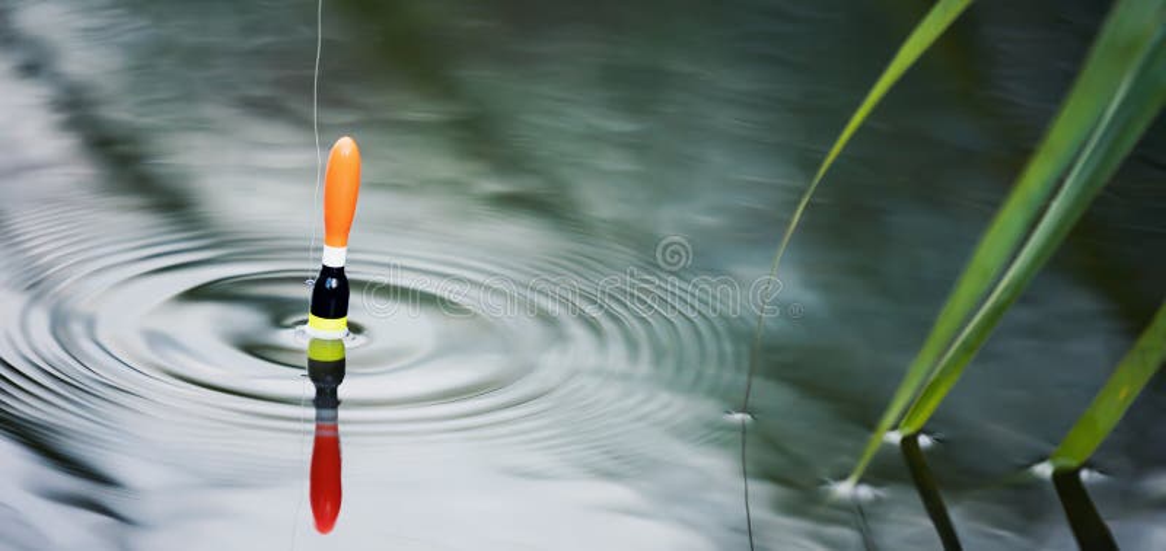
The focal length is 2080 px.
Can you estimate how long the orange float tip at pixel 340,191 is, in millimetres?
Best guess, 46 millimetres.
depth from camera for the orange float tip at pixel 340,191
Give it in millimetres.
I'd estimate 863 millimetres.
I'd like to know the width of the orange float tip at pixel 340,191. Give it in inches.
Roughly 0.5 inches.
